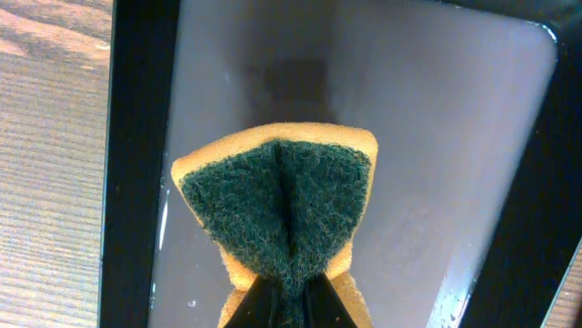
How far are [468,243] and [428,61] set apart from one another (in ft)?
0.317

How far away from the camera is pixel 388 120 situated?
0.506 ft

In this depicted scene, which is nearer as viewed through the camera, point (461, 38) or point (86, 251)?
point (461, 38)

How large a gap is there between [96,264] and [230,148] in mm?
141

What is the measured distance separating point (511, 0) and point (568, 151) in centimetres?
6.8

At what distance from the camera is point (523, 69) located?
14.7 centimetres

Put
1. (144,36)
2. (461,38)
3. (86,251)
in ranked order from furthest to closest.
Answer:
(86,251) → (461,38) → (144,36)

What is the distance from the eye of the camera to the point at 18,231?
17.3cm

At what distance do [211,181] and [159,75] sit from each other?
77 millimetres

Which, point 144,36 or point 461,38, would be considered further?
point 461,38

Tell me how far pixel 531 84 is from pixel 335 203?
0.128 metres

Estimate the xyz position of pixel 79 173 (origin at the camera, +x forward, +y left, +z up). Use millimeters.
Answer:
(165, 108, -5)

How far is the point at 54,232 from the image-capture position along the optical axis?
173mm

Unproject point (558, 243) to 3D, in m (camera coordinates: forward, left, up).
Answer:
(0.134, -0.113, -0.033)

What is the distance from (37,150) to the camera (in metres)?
0.162

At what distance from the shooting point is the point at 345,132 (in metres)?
0.090

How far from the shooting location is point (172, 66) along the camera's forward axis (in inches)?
5.79

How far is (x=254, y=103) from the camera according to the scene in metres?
0.153

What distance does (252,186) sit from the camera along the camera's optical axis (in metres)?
0.086

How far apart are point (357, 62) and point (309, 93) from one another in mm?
26

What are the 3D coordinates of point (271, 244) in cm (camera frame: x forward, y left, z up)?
(8.5, 0.5, -2.1)

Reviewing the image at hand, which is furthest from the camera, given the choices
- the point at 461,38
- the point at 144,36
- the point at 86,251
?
the point at 86,251

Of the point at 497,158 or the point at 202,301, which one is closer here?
the point at 497,158
